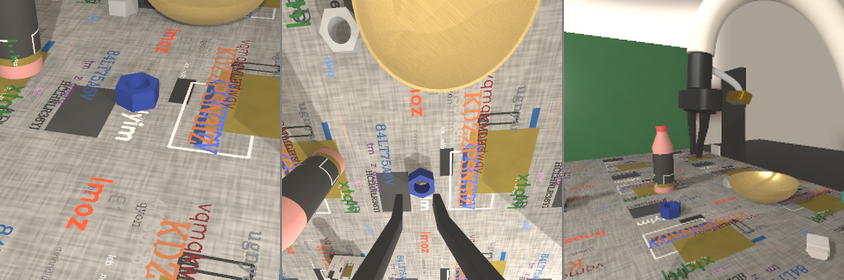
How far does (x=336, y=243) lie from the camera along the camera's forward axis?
0.325 meters

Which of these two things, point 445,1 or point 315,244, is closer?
point 445,1

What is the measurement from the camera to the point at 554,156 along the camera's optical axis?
0.261 meters

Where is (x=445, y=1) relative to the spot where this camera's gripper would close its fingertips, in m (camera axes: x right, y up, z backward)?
(0.027, 0.195, -0.035)

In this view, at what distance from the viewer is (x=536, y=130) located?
0.799 feet

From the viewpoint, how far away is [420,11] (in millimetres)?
178

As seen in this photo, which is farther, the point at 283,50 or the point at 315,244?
the point at 315,244

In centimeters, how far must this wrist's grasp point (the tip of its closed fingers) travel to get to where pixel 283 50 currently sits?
23.4

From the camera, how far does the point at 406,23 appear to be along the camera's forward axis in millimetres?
181

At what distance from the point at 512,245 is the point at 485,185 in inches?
6.35

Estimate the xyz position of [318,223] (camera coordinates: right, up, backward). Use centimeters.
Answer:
(-19.9, -16.1, -30.2)

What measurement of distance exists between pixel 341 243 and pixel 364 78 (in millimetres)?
327

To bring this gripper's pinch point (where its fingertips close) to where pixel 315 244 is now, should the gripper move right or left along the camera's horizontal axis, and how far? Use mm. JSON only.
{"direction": "left", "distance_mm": 219}

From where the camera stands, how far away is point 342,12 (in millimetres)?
160

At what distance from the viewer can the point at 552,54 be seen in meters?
0.206

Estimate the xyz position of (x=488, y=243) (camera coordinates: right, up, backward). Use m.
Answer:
(0.128, -0.202, -0.335)

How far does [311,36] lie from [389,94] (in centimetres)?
11.1

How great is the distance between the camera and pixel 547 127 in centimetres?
24.3

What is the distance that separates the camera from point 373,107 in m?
0.220

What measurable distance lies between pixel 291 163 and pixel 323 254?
226 millimetres

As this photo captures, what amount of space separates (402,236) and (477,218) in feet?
0.485

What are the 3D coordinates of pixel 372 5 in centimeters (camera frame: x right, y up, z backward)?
(-4.9, 13.2, -15.9)

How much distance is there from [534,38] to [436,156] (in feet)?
0.601
